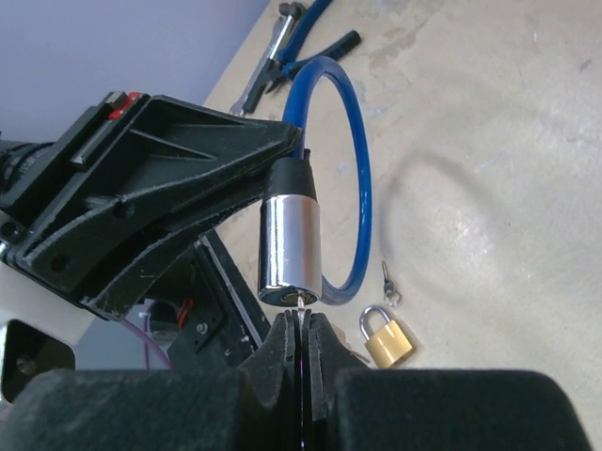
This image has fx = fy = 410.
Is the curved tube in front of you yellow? No, it's blue.
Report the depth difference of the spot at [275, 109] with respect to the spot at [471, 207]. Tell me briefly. About 21.0 cm further away.
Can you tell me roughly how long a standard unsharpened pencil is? A standard unsharpened pencil is about 19 centimetres long.
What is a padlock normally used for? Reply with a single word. Locking
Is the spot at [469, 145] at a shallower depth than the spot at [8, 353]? no
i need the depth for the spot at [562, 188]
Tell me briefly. 30.1 cm.
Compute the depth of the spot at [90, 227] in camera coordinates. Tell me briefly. Roughly 16.8 cm from the viewpoint.
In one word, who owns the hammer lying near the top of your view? Unknown
